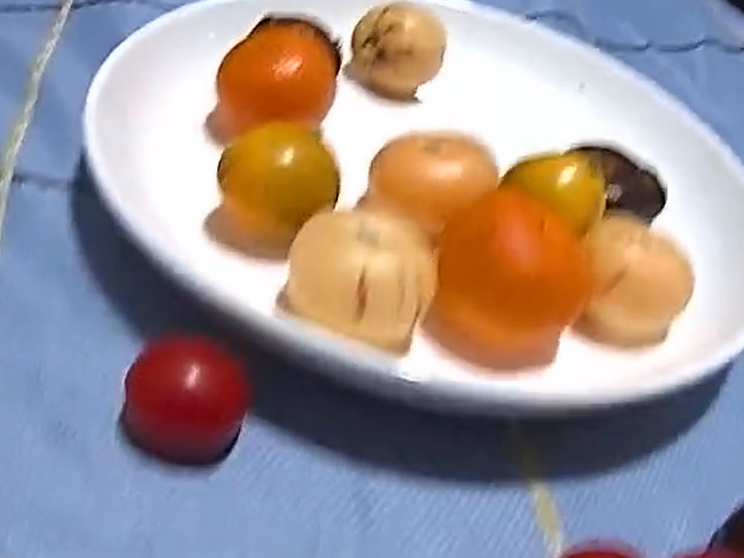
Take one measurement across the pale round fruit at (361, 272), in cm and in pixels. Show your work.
Actual size ≈ 4.0 cm
Edge pixels: (294, 242), (430, 303)
Apparent size = √((430 − 294)² + (303 − 242)²) = 149 px
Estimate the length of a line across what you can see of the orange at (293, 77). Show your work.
Actual size ≈ 4.4 cm
Edge pixels: (216, 77), (337, 77)
Apparent size = 337 − 216 = 121 px
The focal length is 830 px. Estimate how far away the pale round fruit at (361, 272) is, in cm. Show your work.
Depth = focal length × actual size / apparent size = 830 × 4.0 / 149 = 22.3 cm
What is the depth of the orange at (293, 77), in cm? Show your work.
Depth = focal length × actual size / apparent size = 830 × 4.4 / 121 = 30.2 cm
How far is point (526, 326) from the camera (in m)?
0.23
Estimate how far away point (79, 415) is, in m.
0.22
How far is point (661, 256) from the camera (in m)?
0.24
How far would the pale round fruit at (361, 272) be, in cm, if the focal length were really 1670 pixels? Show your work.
Depth = focal length × actual size / apparent size = 1670 × 4.0 / 149 = 44.8 cm
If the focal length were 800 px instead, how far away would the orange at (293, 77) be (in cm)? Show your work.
Depth = focal length × actual size / apparent size = 800 × 4.4 / 121 = 29.1 cm
